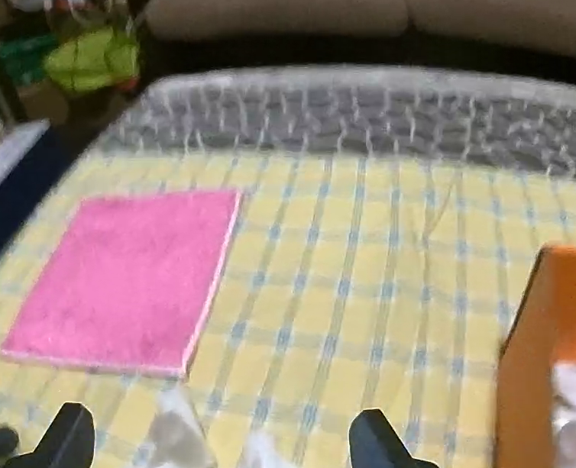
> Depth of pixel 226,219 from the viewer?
363 millimeters
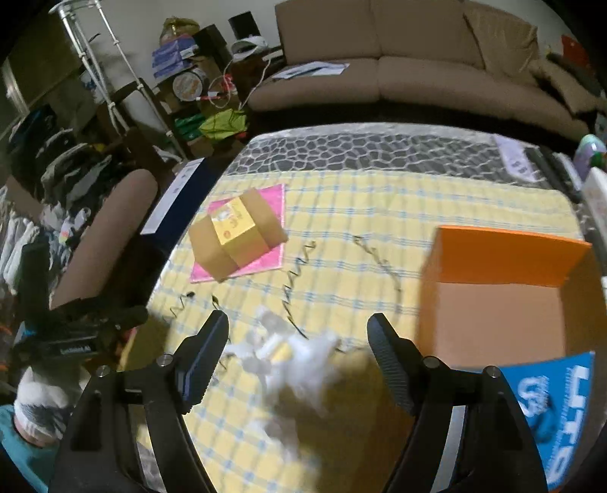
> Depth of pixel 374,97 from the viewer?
758 millimeters
